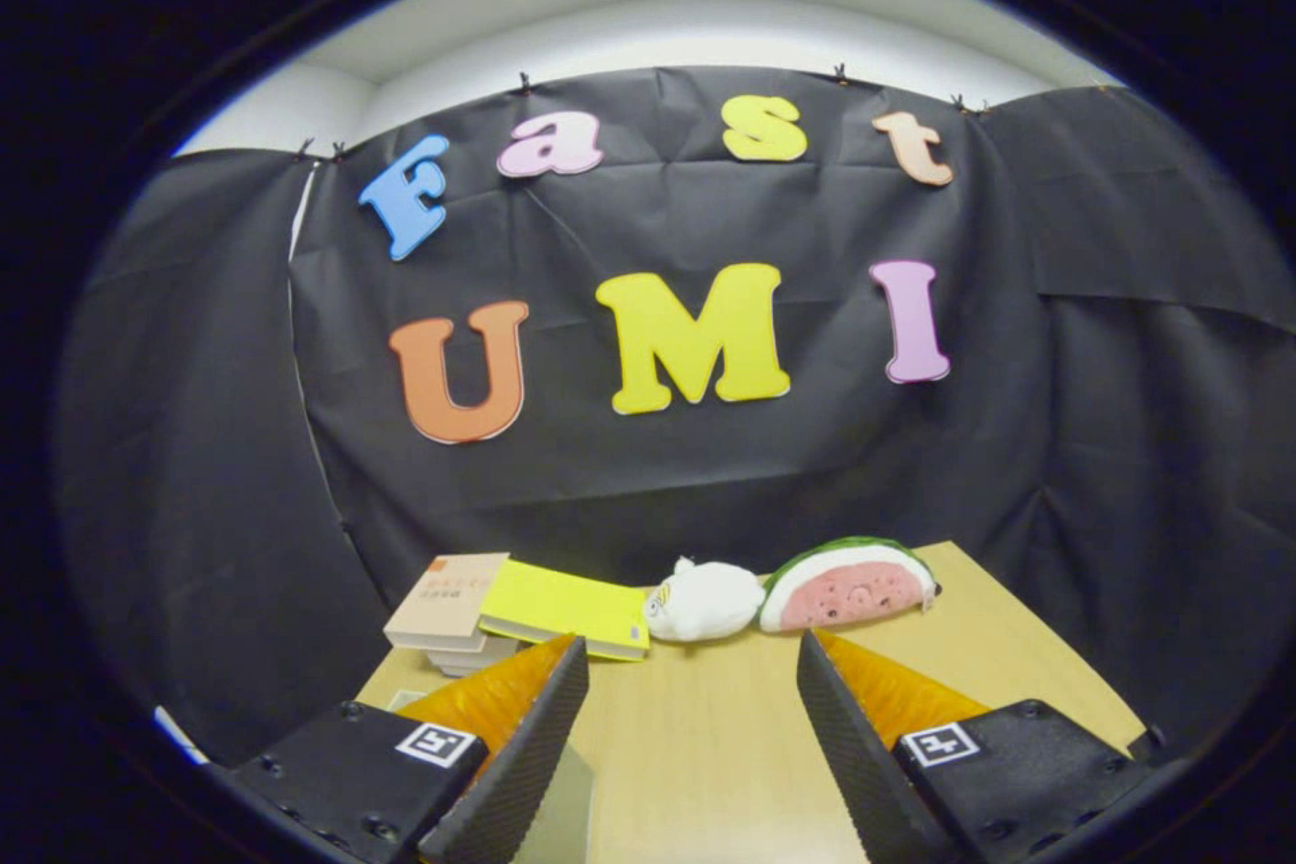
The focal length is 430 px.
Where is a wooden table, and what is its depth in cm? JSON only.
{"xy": [699, 776], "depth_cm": 34.8}
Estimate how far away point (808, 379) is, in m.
0.800
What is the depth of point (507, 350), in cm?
75.9
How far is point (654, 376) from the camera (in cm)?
79.0
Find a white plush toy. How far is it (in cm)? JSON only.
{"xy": [706, 601], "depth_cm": 59.6}
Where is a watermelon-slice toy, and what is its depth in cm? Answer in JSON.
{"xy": [849, 588], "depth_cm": 57.1}
